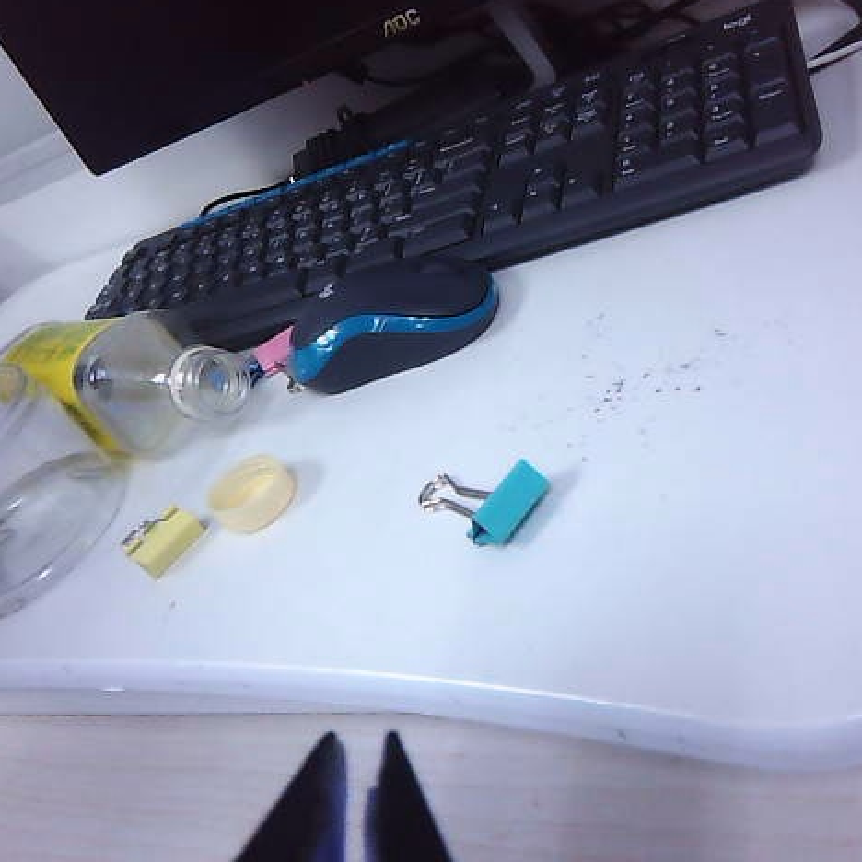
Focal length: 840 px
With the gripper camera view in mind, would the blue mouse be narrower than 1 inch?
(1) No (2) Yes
1
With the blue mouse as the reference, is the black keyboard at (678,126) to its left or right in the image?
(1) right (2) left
1
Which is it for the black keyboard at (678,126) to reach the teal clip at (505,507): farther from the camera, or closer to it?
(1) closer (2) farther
1
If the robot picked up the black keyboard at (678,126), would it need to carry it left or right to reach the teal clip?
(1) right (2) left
2
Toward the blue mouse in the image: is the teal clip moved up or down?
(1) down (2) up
2
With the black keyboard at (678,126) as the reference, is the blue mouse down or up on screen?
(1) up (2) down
2
